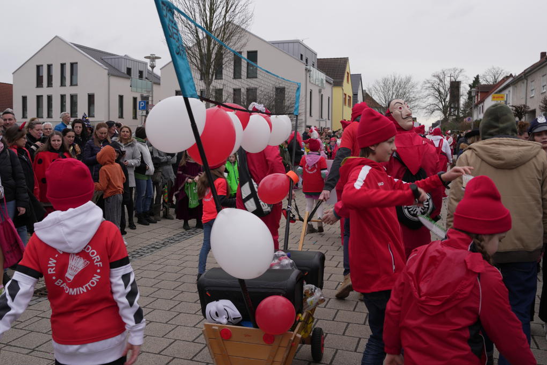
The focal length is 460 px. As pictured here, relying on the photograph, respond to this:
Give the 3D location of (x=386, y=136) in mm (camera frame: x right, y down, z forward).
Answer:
(732, -300, 2970)

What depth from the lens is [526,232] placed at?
319 centimetres

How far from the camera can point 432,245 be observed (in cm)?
223

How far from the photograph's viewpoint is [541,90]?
36965 mm

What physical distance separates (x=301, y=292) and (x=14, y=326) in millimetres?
3072

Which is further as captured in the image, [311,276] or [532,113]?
[532,113]

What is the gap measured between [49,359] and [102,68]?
4235 cm

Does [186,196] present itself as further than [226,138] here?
Yes

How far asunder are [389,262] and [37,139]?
7016 mm

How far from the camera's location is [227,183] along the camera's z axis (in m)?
6.01

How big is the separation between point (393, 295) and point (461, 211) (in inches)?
20.9

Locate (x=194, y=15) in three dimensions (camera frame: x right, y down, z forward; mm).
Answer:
(-3432, -7227, 19527)

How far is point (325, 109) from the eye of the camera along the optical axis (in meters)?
48.1

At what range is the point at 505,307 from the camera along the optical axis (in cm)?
207

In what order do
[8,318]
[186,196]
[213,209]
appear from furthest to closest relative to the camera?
[186,196]
[213,209]
[8,318]

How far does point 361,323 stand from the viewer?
14.9 feet

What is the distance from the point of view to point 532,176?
3.21m

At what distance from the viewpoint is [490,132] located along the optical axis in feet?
11.2

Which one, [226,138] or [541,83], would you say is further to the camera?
[541,83]

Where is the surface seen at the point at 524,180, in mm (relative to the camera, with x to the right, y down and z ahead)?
(1738, -19, 3202)

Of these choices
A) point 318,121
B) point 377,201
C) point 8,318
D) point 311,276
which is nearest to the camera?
point 8,318

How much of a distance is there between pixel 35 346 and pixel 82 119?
23.0 feet

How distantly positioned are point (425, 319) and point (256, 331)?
3.64 feet
